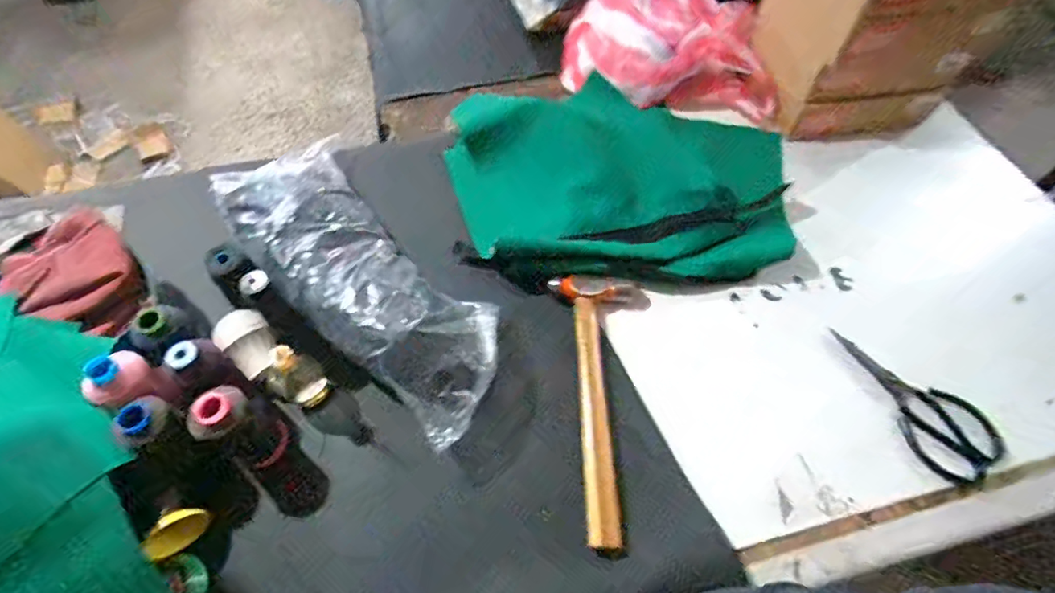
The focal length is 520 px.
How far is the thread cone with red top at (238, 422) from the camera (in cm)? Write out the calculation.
Endpoints: (190, 404), (287, 451)
Actual size ≈ 11.4 cm
Size in the image = √((287 − 190)² + (451 − 404)²) = 108 px
Depth = focal length × actual size / size in the image = 520 × 11.4 / 108 = 54.9 cm
